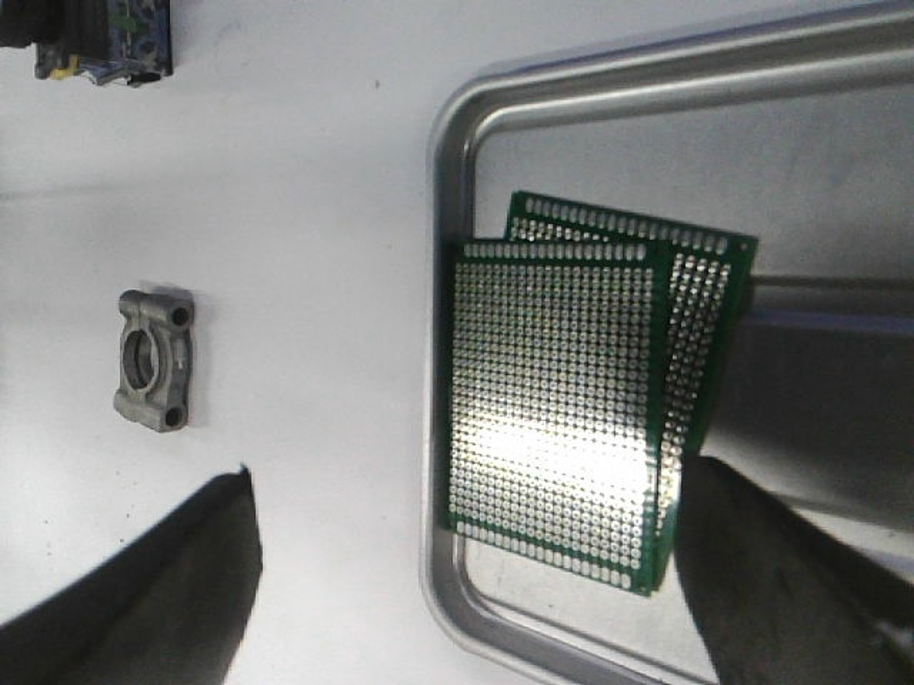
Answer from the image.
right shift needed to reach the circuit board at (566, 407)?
yes
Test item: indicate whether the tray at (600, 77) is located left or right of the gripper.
right
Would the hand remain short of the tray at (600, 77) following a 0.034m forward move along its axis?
yes
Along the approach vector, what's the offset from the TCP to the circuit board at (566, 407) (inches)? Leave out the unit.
2
